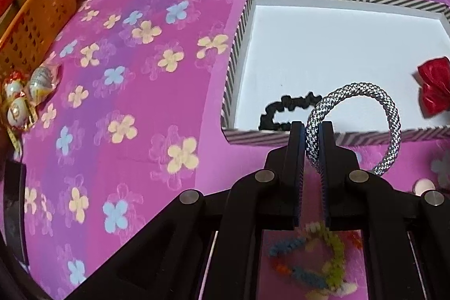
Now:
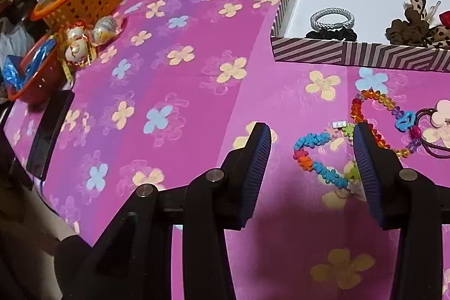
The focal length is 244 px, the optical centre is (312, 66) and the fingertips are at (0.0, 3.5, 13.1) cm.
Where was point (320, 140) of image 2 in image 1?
[294, 247]
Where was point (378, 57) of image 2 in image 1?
[350, 140]
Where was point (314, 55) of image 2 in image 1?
[274, 141]
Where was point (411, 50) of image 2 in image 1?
[389, 134]
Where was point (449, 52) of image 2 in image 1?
[430, 128]
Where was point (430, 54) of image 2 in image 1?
[409, 134]
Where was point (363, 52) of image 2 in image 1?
[333, 139]
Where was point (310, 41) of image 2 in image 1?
[269, 133]
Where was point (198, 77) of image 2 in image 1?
[145, 164]
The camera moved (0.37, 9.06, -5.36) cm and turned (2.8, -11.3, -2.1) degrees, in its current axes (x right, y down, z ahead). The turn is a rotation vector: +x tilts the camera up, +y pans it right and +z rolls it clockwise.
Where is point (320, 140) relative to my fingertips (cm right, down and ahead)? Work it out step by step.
Match in image 1: (294, 247)
Lens distortion: too large to triangulate
Depth by eye ≈ 20.4 cm
Right of the camera ≈ 0.6 cm
Down from the camera ≈ 6.4 cm
From the fingertips = (right, down, depth) - fingertips = (0.6, 6.4, 20.4) - (0.0, 3.5, 13.1) = (0.6, 2.9, 7.3) cm
Between the fingers? no
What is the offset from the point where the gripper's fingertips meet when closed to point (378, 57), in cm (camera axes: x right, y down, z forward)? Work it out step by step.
Match in image 1: (350, 140)
Lens distortion: small
Without the rotation = (350, 140) rotated by (-2.8, 11.3, 2.1) degrees = (399, 160)
Parallax in y = 160 - 57 = 103 px
Pixels from centre = 160 - 66 = 94 px
Depth = (focal length * move down - pixels from centre * move ahead) / parallax = (244 * 9.06 - 94 * (-5.36)) / 103 = (2210.64 - (-503.84)) / 103 = 2714.48 / 103 = 26.4 cm
Right of the camera = (x - centre x) * depth / focal length = (378 - 312) * 26.4 / 244 = 7.1 cm
Down from the camera = (y - centre y) * depth / focal length = (57 - 66) * 26.4 / 244 = -1.0 cm
From the fingertips = (right, down, depth) - fingertips = (7.1, -1.0, 26.4) - (0.0, 3.5, 13.1) = (7.1, -4.5, 13.3) cm
Between the fingers? no
